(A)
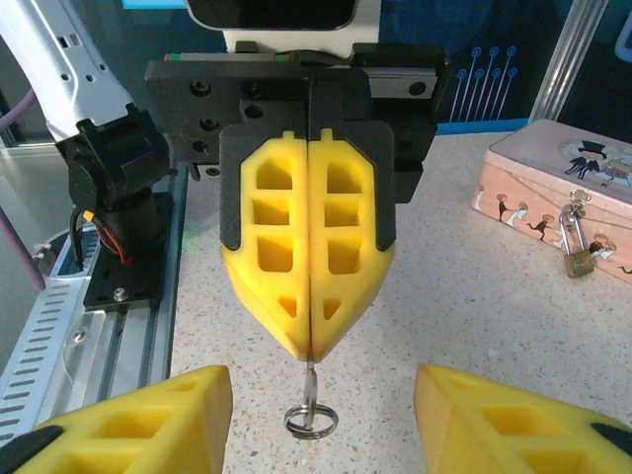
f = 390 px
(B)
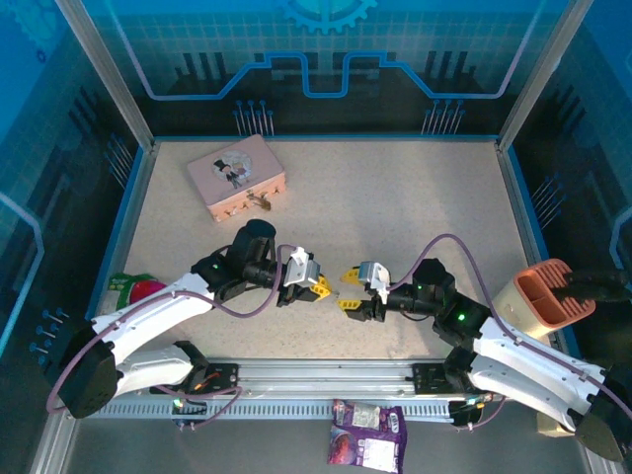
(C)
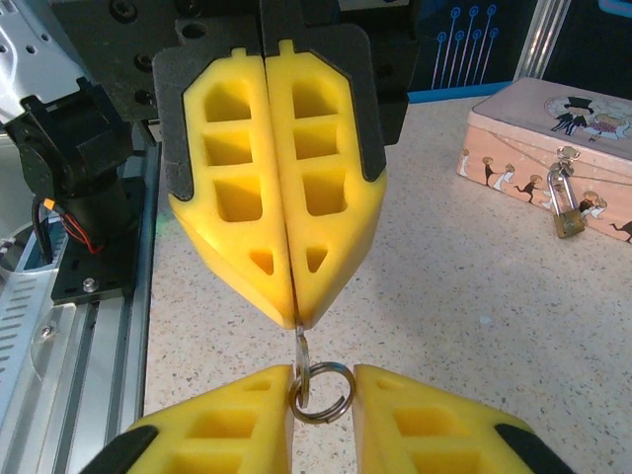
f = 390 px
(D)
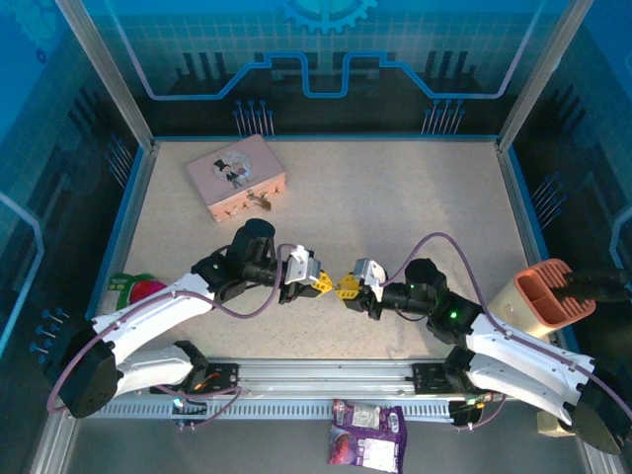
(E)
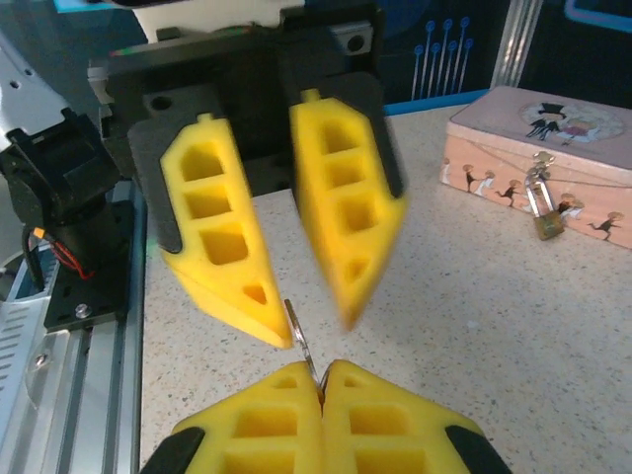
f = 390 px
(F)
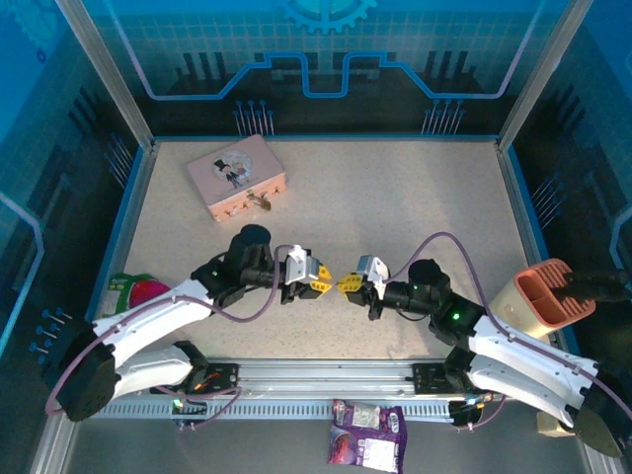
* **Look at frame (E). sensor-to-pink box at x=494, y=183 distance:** 47 centimeters.
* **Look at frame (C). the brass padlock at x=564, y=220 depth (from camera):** 41 centimeters.
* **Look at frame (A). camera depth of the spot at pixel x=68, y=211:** 50 centimeters.
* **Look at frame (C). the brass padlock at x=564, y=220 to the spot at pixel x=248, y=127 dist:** 42 centimeters.
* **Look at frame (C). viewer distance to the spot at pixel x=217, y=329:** 33 centimeters.
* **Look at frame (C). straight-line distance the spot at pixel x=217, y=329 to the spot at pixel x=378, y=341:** 14 centimeters.
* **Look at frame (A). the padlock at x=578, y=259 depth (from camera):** 42 centimeters.
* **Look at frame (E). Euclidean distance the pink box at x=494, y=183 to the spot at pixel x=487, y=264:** 13 centimeters.
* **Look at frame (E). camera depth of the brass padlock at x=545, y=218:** 42 centimeters.
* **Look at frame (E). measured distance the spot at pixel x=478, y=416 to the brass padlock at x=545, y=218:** 25 centimeters.
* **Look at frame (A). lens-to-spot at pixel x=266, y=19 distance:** 10 centimeters.
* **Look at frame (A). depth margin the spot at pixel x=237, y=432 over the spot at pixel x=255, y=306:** 17 centimeters.
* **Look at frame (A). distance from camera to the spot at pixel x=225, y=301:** 38 centimeters.
